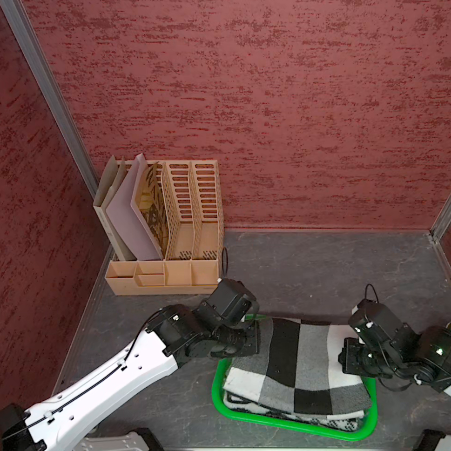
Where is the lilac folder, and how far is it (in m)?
(133, 235), 0.970 m
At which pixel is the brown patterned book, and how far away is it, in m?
(151, 198), 1.026 m
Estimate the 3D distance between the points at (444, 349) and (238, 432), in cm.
54.1
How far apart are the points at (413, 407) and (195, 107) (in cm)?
97.0
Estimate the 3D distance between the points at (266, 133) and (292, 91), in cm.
13.8
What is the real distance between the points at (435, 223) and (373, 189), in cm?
30.0
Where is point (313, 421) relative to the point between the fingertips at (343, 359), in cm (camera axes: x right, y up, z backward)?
-6.1, -14.6, -2.1
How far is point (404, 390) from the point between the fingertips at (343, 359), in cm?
16.4
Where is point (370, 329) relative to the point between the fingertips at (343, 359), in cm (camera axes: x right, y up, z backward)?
-0.3, 10.2, 19.0
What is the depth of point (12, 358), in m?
0.759
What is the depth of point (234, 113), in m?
0.927
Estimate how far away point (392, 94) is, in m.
0.887
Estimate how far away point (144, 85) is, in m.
0.873
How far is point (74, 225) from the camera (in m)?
1.011
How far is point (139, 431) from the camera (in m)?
0.666
